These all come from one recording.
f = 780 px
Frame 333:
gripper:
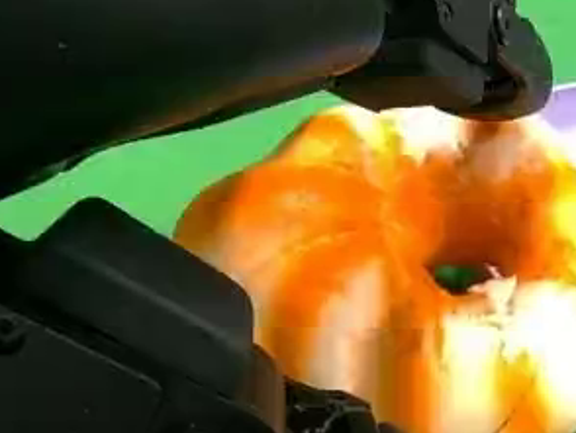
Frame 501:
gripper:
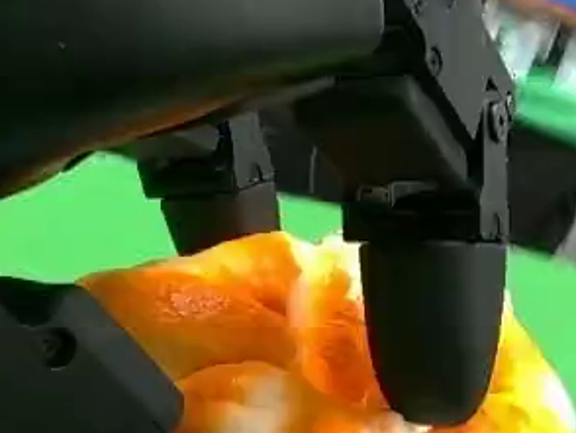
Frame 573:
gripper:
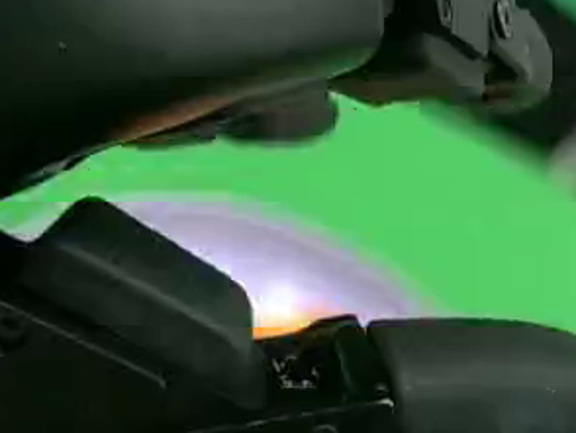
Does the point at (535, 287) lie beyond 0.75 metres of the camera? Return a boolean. False
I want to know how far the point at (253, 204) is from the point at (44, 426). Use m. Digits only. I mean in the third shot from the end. 0.071
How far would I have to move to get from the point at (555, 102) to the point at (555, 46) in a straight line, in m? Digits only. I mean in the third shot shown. 0.078
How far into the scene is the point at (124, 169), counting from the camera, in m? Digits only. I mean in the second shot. 0.458
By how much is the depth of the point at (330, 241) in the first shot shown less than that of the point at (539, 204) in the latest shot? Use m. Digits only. 0.352
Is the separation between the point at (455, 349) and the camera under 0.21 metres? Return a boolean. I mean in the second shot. True
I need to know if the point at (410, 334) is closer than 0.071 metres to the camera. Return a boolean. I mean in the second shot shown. False
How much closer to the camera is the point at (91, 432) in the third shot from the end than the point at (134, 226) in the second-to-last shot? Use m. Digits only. 0.302
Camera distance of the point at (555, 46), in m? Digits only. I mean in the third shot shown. 0.912
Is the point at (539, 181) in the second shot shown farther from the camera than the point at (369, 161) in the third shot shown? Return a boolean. True
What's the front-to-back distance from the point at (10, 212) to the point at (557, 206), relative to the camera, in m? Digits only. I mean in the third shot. 0.242
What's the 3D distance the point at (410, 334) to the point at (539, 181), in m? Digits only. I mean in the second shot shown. 0.890
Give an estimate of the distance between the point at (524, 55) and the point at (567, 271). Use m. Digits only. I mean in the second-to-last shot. 0.505
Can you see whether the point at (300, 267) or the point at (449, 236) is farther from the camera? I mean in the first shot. point at (449, 236)
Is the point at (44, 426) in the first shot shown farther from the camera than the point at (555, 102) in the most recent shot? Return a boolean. False
